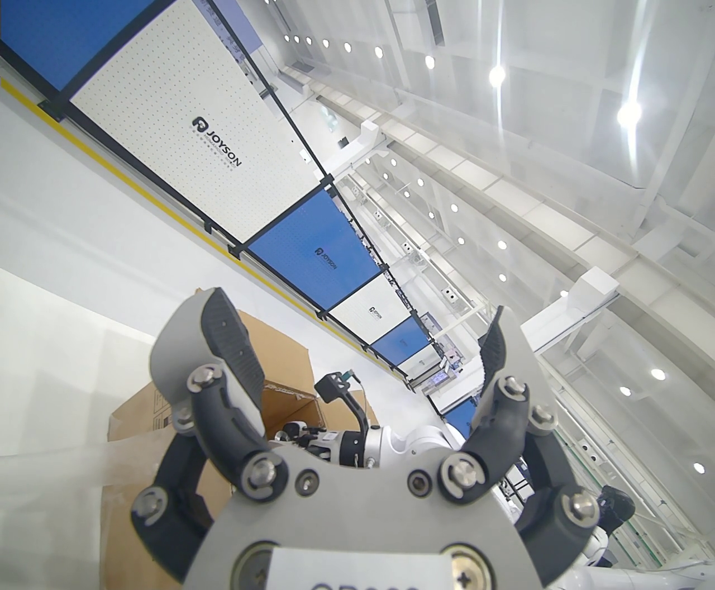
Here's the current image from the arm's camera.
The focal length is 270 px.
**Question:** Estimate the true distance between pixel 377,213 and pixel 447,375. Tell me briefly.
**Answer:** About 4.97 m apart.

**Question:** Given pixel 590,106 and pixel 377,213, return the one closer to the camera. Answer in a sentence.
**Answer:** Pixel 590,106 is the nearer one.

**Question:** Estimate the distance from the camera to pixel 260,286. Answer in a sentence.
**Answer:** The depth is 2.56 m.

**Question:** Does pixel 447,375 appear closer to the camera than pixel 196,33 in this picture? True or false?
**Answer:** false

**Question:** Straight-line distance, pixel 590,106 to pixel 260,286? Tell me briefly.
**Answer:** About 5.54 m.

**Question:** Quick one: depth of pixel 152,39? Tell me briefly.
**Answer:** 1.45 m.

